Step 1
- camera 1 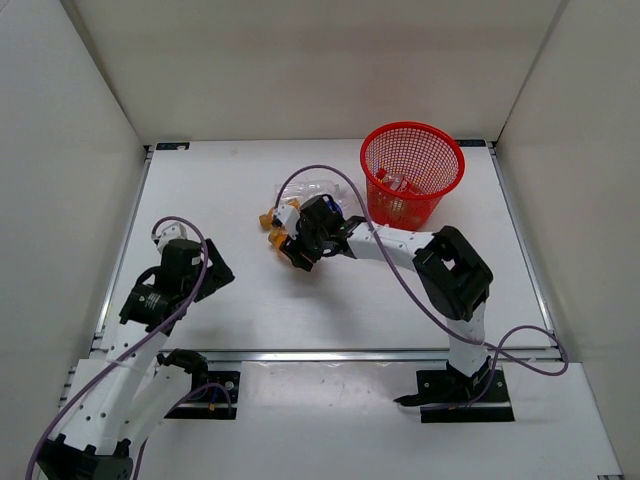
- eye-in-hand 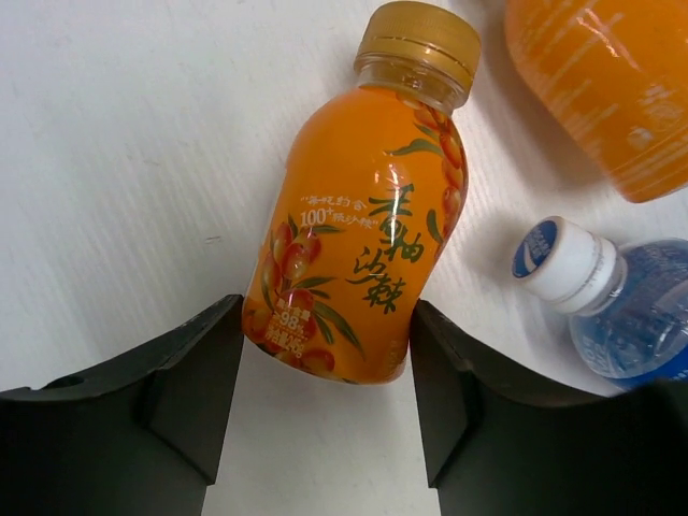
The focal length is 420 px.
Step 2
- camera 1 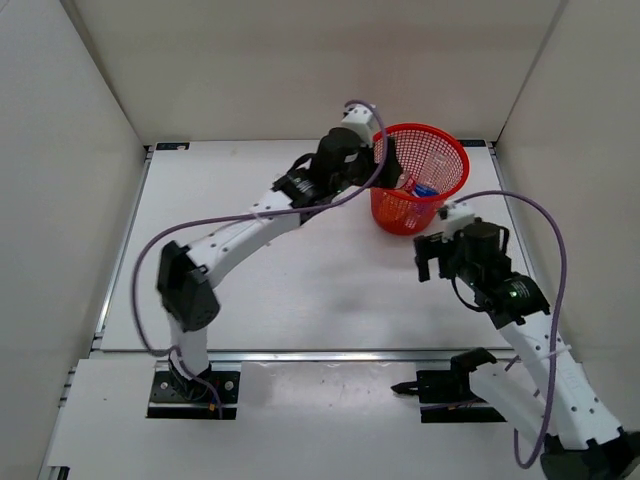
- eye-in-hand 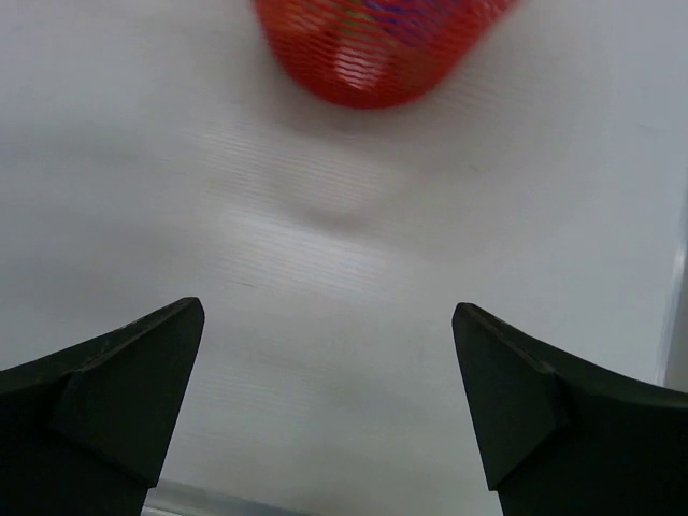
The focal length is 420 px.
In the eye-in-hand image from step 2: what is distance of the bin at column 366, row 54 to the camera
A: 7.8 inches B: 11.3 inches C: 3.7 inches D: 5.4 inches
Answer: B: 11.3 inches
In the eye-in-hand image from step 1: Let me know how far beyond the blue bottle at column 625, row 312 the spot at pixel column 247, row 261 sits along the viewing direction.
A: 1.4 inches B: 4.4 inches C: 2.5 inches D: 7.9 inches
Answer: A: 1.4 inches
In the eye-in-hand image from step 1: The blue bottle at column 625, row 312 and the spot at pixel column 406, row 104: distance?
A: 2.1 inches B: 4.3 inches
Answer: B: 4.3 inches
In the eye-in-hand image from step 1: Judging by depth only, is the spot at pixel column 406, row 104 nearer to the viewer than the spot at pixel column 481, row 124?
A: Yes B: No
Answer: A: Yes
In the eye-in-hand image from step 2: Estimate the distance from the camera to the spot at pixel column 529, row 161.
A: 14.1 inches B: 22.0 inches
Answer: A: 14.1 inches
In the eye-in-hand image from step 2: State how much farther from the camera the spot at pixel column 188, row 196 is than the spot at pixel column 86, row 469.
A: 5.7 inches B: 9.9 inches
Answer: B: 9.9 inches
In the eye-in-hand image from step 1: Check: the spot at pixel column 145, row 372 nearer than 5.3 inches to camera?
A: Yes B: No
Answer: A: Yes
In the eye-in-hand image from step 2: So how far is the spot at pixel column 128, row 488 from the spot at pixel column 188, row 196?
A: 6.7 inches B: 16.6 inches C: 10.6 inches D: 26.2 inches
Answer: C: 10.6 inches
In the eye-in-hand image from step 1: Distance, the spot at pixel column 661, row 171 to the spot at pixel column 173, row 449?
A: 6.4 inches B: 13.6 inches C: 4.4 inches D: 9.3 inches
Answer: A: 6.4 inches
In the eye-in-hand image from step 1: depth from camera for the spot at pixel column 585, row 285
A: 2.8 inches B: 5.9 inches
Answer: B: 5.9 inches
